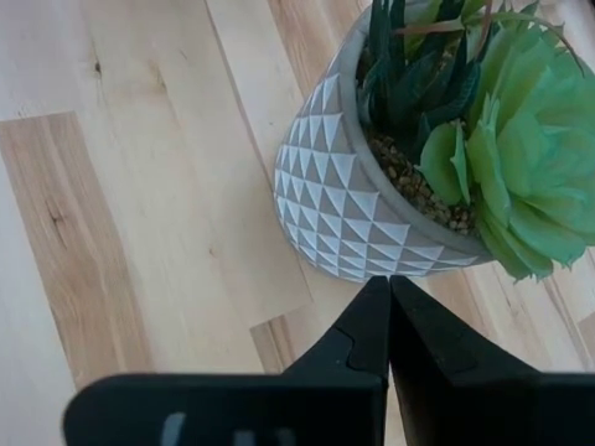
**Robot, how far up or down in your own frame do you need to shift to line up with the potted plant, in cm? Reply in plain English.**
Measured in the wrist cam image, the potted plant's vertical distance from the end effector's aim line is 2.4 centimetres up.

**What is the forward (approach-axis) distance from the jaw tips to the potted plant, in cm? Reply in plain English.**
Counting only the direction the gripper points, the potted plant is ahead of the jaw tips by 4.2 centimetres.

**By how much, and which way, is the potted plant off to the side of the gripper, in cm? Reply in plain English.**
Compared with the fingertips, the potted plant sits off to the side by 2.3 centimetres to the right.

